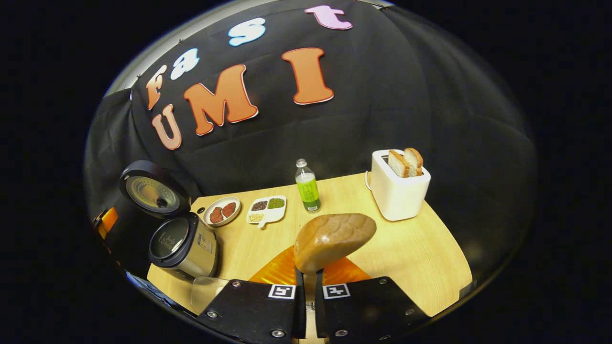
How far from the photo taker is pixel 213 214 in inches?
22.99

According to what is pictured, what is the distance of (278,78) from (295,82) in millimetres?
71

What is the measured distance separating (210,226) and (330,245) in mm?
661

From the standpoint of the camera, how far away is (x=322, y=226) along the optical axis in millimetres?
78

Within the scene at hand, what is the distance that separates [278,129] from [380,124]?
44.0cm

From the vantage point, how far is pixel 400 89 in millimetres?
468

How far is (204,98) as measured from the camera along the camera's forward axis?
19.58 inches

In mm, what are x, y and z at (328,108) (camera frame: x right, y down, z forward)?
(83, -300, 552)

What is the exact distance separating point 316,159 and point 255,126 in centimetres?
31.5

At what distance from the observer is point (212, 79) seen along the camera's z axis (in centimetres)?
44.5

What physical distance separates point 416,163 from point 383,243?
0.804ft

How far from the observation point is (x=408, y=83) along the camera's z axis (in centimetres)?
44.3

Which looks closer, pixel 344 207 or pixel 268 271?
pixel 268 271

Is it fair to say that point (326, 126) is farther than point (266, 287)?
Yes

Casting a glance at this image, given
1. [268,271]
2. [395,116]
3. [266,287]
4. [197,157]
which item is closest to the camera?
[266,287]

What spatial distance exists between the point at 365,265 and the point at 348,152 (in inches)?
20.33

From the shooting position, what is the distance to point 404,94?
1.566 feet

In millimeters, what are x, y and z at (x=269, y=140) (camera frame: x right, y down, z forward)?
(-163, -173, 635)

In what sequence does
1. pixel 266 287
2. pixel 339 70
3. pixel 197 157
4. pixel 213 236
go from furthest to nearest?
pixel 197 157, pixel 339 70, pixel 213 236, pixel 266 287

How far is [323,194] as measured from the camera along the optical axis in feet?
1.92

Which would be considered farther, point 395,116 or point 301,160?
point 395,116

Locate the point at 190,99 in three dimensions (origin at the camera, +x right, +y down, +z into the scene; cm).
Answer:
(-56.7, -41.9, 48.5)

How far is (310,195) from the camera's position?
0.46 m
